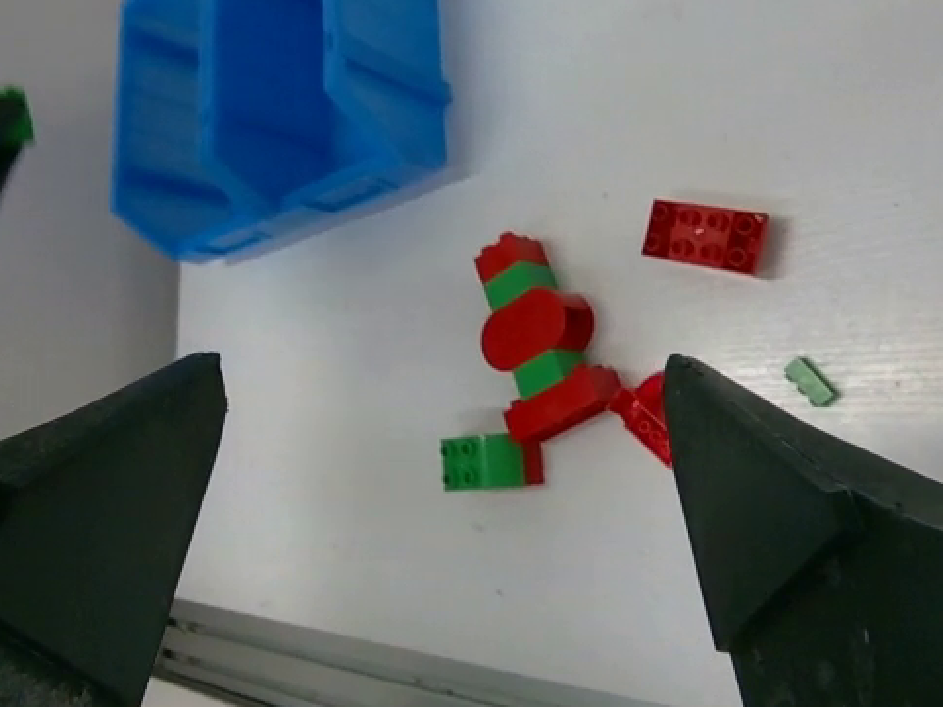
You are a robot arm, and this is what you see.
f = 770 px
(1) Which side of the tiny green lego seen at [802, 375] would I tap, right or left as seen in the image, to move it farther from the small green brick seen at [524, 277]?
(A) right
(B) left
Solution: B
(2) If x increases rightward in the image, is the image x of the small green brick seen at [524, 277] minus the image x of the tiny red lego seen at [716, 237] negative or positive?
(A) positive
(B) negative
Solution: B
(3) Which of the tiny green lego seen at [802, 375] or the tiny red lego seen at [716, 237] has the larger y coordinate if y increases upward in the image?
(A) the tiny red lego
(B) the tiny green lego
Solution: A
